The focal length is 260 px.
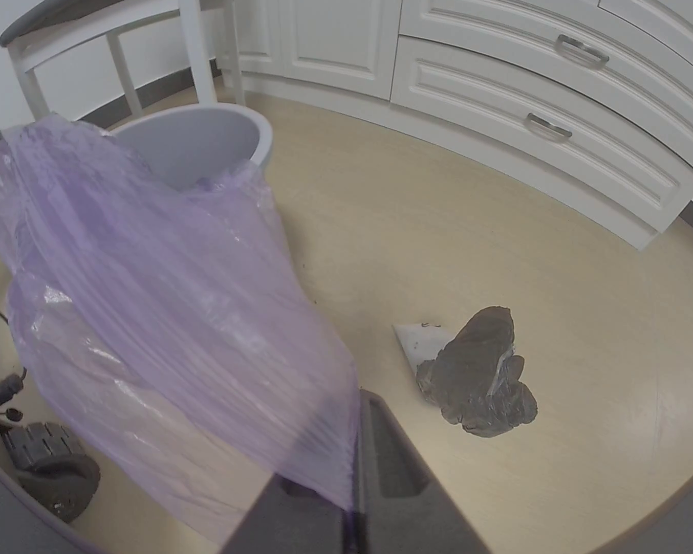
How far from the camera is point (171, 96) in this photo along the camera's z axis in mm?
891

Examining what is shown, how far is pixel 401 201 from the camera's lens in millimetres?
510

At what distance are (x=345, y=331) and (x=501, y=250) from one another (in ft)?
1.065

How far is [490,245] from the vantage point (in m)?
0.450

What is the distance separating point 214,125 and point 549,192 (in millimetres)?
730

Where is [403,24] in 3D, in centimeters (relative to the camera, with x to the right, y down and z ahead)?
(13.2, -57.8, 44.9)

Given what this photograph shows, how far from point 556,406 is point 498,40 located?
0.667 metres

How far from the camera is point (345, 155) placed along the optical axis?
1.971ft

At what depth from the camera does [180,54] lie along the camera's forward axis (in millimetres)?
817

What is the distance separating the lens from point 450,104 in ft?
1.783

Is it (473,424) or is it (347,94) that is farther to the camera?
(347,94)

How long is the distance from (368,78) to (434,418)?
775 mm

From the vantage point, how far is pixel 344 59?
59.4 cm

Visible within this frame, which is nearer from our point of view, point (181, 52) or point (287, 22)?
point (287, 22)

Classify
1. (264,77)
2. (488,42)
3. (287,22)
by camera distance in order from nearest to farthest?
(488,42) → (287,22) → (264,77)

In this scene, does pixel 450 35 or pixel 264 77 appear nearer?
pixel 450 35

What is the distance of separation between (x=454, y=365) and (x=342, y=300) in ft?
0.663

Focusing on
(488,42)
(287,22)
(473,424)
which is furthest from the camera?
(287,22)

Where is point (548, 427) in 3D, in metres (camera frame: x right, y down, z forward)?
(0.265, 0.204, 0.273)

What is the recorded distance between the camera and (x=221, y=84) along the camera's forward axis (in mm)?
942

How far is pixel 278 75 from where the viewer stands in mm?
741

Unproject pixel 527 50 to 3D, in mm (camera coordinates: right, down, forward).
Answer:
(366, -446, 354)

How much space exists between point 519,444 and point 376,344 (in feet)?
0.746
